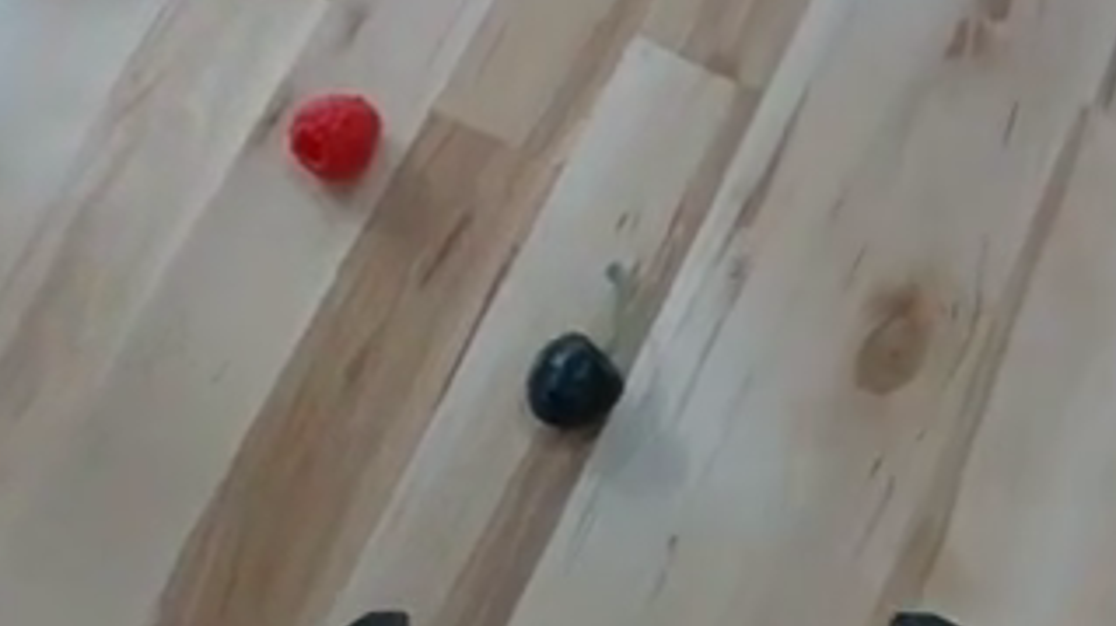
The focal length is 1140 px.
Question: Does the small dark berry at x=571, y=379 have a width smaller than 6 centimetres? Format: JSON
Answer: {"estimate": true}

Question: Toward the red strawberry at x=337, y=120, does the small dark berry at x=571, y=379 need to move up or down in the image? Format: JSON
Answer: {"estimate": "up"}

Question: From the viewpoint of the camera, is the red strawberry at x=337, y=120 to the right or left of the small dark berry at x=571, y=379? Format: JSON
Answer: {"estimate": "left"}

